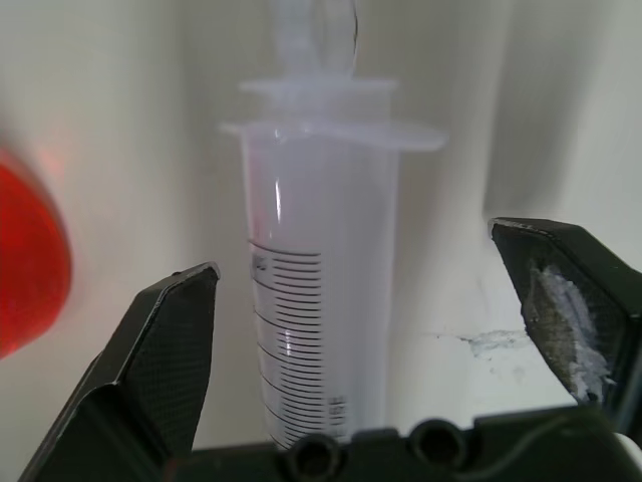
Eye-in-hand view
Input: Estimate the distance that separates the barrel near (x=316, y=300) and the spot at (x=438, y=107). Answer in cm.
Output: About 5.7 centimeters.
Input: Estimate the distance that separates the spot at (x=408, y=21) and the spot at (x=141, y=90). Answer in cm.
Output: About 7.3 centimeters.
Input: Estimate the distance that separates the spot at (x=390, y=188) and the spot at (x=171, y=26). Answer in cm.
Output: About 7.1 centimeters.
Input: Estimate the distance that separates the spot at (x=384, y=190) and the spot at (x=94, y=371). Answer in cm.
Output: About 6.5 centimeters.
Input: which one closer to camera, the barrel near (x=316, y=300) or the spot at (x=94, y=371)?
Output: The spot at (x=94, y=371), I think.
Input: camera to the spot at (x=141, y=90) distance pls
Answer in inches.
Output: Its depth is about 4.3 inches.
